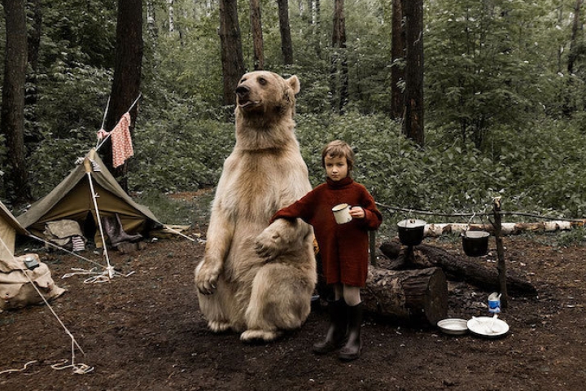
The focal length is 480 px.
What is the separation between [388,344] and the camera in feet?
12.9

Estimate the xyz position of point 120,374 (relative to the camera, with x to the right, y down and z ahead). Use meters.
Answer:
(-1.29, 1.34, 3.56)

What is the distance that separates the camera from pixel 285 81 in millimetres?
4299

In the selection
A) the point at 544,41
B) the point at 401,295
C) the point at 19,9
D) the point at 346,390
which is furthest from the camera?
the point at 544,41

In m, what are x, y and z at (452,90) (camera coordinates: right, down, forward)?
(3.29, -2.16, 9.92)

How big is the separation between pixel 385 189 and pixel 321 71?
44.9 feet

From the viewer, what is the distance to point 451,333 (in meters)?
4.02

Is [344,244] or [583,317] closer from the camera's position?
[344,244]

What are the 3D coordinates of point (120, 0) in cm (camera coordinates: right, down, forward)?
(-309, -350, 845)

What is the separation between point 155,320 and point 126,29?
5.91m

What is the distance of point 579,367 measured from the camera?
338cm

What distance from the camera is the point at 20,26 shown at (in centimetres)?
886

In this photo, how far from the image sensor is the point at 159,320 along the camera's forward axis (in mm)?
4656

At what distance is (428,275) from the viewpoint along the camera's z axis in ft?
13.7

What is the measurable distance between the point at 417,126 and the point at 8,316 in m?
7.73

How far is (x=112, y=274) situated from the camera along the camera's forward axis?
602 centimetres

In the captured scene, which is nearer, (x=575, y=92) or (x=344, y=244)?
(x=344, y=244)

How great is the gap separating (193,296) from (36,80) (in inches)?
330

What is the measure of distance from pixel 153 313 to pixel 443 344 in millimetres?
2810

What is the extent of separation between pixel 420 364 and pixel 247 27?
1848 centimetres

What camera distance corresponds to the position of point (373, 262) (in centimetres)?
515

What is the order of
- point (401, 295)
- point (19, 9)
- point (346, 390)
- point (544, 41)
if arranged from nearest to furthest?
1. point (346, 390)
2. point (401, 295)
3. point (19, 9)
4. point (544, 41)

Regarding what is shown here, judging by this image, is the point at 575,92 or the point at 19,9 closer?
the point at 19,9
